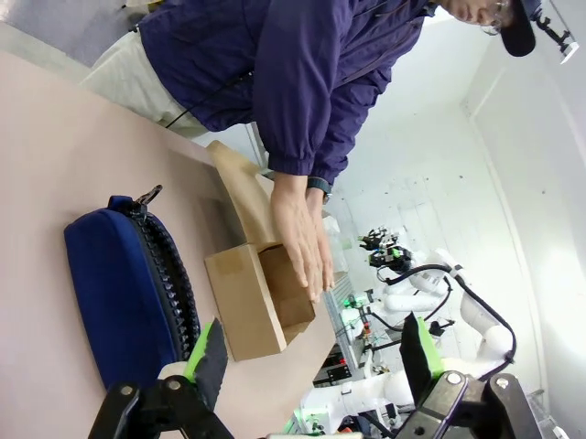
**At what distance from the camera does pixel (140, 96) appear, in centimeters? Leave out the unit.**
59.4

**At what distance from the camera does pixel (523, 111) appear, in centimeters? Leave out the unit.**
215.4

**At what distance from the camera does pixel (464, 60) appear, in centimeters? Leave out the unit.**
235.3

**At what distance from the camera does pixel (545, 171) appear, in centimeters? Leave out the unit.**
214.9

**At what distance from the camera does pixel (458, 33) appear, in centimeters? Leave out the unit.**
195.1

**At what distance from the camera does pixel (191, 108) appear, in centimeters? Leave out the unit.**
63.8

